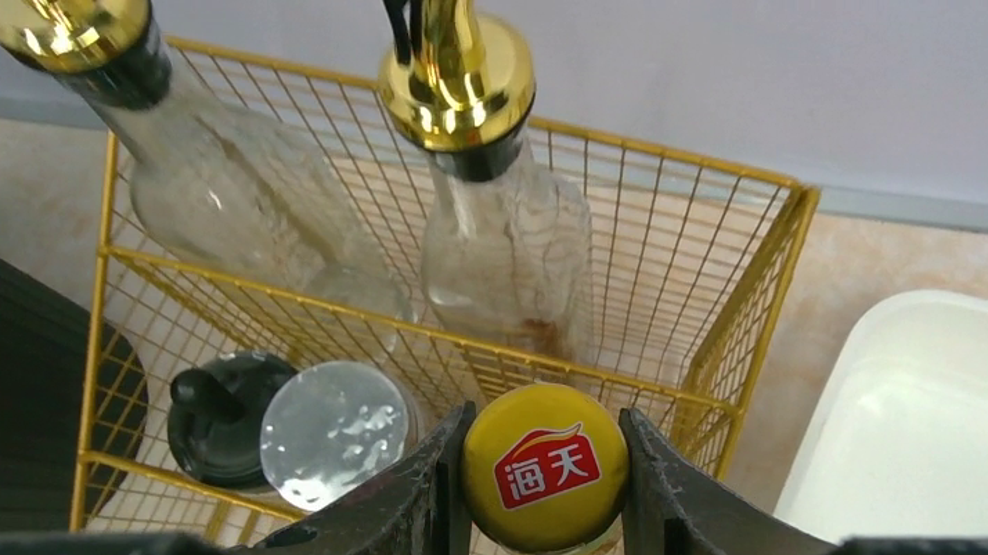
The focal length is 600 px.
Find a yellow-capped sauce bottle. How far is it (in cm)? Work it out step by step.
Location: (543, 471)
Edge pixels: (462, 461), (624, 488)
Size in pixels = √((624 - 462)² + (488 - 461)²) = 164 px
True size ≈ 3.1 cm
Depth = focal length × true size / size in pixels = 600 × 3.1 / 164 = 11.3 cm
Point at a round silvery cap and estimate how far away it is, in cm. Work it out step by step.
Location: (339, 432)
Edge pixels: (265, 470), (397, 386)
Size in pixels = √((397 - 265)² + (470 - 386)²) = 156 px
True size ≈ 5.5 cm
Depth = focal length × true size / size in pixels = 600 × 5.5 / 156 = 21.2 cm
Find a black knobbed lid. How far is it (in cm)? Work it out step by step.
Location: (222, 390)
Edge pixels: (209, 483), (239, 351)
Size in pixels = √((239 - 209)² + (483 - 351)²) = 135 px
True size ≈ 5.8 cm
Depth = focal length × true size / size in pixels = 600 × 5.8 / 135 = 25.8 cm
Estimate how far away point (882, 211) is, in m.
0.473
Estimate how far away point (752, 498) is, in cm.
38.5
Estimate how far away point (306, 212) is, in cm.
22.8
